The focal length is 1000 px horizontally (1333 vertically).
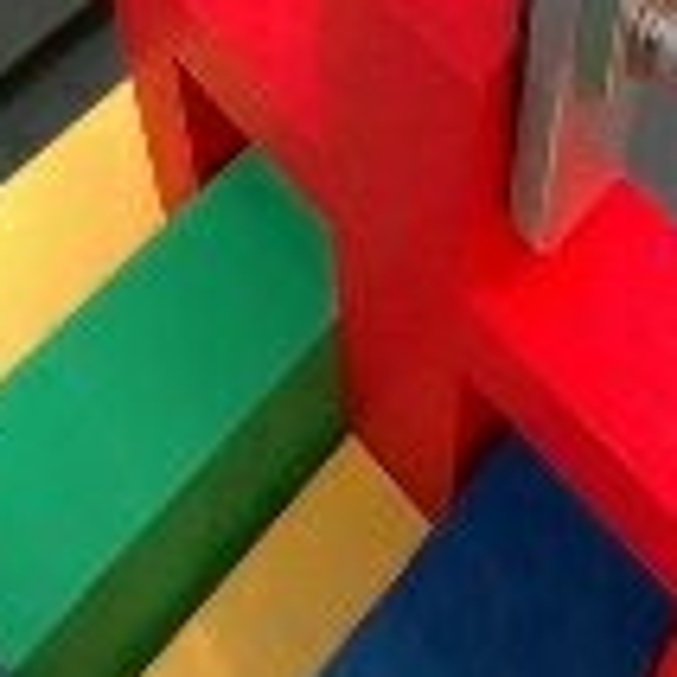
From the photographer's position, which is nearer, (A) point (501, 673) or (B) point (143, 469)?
(A) point (501, 673)

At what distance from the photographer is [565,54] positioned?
0.369 feet

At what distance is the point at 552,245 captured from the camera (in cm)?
13.7

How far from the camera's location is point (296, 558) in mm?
197

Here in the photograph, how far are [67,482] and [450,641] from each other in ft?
0.226

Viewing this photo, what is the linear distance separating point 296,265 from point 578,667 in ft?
0.252

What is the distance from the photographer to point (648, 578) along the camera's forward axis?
0.161 meters

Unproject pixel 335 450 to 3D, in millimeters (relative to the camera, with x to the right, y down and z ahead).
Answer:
(0, 17, 212)

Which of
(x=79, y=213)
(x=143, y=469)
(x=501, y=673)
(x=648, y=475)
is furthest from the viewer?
(x=79, y=213)

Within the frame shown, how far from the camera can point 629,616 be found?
15.8 centimetres

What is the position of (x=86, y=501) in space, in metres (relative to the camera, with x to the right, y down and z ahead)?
(-0.043, 0.021, 0.174)

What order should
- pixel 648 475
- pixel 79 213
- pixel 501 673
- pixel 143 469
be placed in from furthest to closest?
pixel 79 213
pixel 143 469
pixel 501 673
pixel 648 475

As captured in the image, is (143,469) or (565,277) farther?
(143,469)

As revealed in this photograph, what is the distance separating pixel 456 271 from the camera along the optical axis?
0.469 feet

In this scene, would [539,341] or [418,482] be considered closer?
[539,341]

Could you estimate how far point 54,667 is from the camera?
0.170 meters

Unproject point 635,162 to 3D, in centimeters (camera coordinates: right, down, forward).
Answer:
(9.3, -4.1, 30.5)

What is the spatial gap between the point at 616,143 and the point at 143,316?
0.095 metres

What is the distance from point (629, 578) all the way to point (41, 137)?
232 millimetres

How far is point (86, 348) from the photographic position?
7.40 inches

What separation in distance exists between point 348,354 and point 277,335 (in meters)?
0.014

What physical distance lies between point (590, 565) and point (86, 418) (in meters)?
0.090

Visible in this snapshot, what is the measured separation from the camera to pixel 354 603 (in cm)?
19.2
